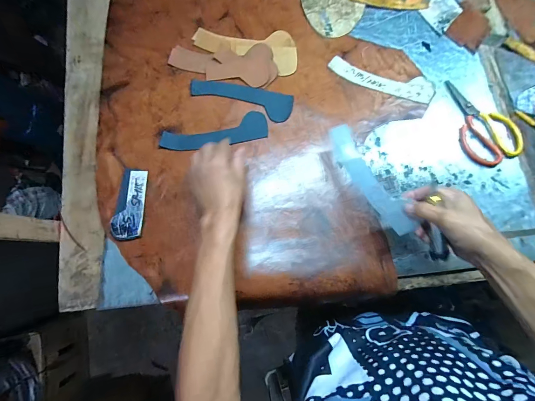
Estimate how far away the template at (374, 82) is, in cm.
57.1
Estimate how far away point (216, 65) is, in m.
0.571
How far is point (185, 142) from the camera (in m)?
0.550
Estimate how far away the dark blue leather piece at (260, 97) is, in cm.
56.4
